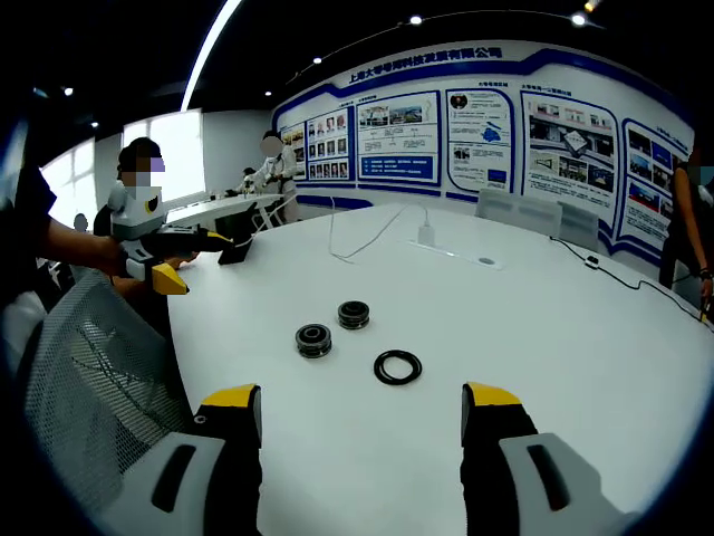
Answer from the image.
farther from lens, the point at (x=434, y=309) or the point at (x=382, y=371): The point at (x=434, y=309).
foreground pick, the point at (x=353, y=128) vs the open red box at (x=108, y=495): Not in the image.
